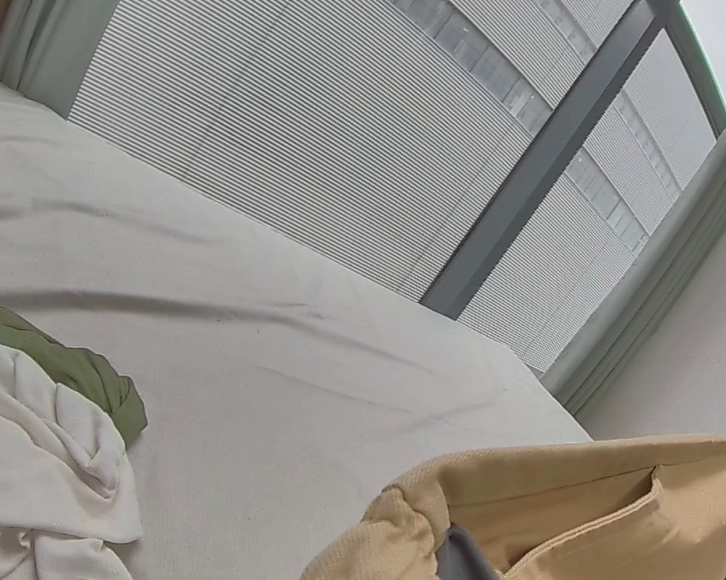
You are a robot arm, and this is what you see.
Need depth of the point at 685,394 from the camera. Somewhere near 150.9 cm.
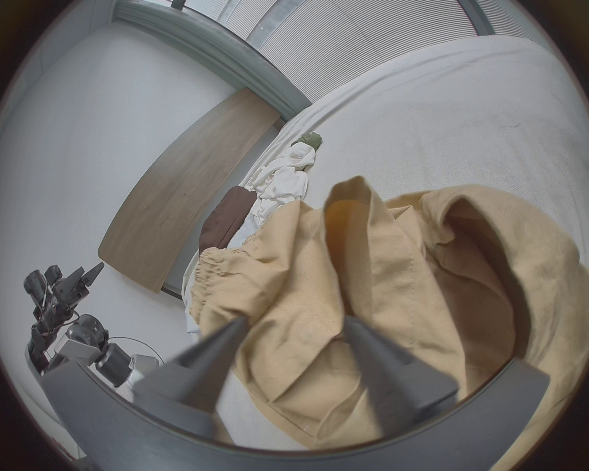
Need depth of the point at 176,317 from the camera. Somewhere near 73.0 cm.
